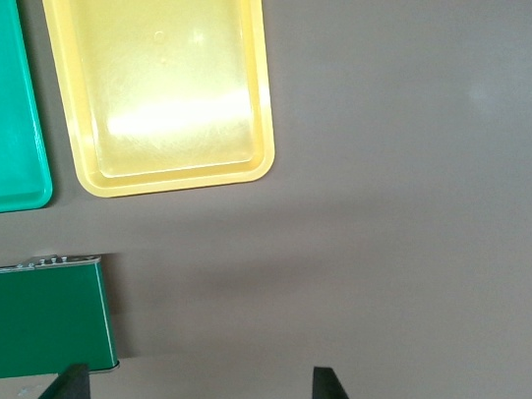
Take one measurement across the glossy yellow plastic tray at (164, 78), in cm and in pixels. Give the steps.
True span: about 26.4 cm
Opposite edges: (63, 99), (267, 81)
Span in the image = sqrt((267 - 63)^2 + (99 - 81)^2) = 205 px
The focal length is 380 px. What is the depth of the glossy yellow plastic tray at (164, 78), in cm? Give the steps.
Depth = focal length * true span / span in the image = 380 * 26.4 / 205 = 48.9 cm
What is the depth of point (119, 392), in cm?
60.6
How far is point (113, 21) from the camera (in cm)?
48.9
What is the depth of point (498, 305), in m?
0.578
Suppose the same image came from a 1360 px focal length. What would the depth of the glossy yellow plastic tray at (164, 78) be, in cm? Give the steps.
Depth = focal length * true span / span in the image = 1360 * 26.4 / 205 = 175.1 cm
